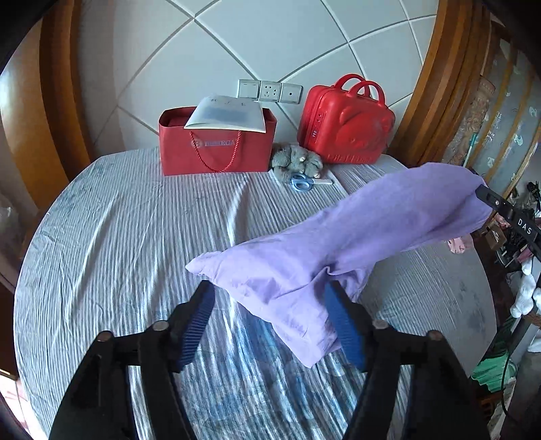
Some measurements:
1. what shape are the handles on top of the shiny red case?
rounded loops
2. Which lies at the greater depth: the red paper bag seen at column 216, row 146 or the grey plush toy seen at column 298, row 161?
The grey plush toy
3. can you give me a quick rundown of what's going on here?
a purple piece of fabric is being pulled up off a bed with a striped sheet, with one end held up at the right. two red bags or cases and a small grey bundle sit near the headboard. there are brown curtains or panels on both sides, and dark gripper fingers show at the bottom.
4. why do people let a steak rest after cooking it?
resting helps the meat hold on to its juices when you cut it.
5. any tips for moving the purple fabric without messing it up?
lift it slowly, don't yank it
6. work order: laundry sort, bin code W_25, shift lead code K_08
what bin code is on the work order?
the bin code is W_25.
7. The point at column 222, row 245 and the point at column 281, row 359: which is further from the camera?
The point at column 222, row 245
